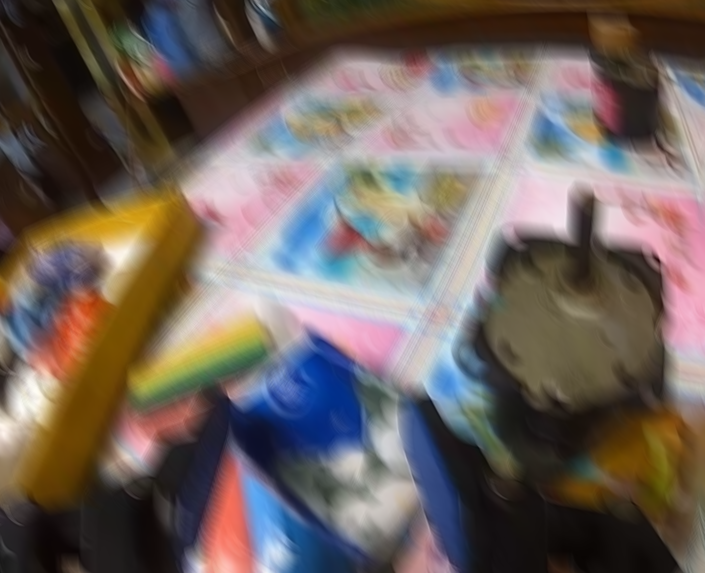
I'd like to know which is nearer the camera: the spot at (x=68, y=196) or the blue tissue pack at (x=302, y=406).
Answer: The blue tissue pack at (x=302, y=406)
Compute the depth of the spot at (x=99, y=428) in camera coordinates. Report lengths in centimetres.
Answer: 19.3 cm
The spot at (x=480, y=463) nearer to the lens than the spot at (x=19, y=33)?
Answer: Yes
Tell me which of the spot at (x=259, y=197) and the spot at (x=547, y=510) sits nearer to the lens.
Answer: The spot at (x=547, y=510)
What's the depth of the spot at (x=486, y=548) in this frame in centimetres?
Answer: 6.2 cm
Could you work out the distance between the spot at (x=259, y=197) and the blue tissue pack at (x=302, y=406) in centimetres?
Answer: 25.8 cm
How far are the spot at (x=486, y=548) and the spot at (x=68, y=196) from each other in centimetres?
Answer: 430.6 cm
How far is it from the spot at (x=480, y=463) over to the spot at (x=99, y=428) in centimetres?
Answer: 20.6 cm
